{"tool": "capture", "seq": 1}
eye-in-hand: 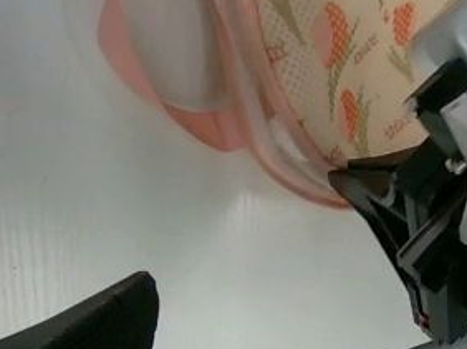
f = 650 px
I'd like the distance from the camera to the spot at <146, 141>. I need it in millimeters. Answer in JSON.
{"answer_mm": 302}
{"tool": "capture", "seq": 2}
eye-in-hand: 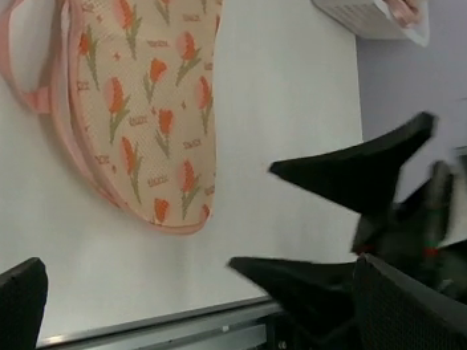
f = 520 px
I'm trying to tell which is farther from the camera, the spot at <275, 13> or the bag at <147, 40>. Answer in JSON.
{"answer": "spot at <275, 13>"}
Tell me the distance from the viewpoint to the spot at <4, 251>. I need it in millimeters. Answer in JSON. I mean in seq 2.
{"answer_mm": 348}
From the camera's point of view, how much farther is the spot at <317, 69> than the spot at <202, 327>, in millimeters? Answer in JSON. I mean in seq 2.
{"answer_mm": 277}
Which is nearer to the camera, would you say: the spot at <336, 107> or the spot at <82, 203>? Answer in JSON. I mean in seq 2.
{"answer": "spot at <82, 203>"}
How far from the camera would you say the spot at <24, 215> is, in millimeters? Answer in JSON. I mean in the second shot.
{"answer_mm": 364}
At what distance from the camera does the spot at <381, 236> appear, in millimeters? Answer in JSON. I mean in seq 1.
{"answer_mm": 298}
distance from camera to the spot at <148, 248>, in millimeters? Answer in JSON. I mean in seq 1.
{"answer_mm": 307}
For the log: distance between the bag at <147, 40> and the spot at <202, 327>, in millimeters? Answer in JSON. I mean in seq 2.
{"answer_mm": 275}
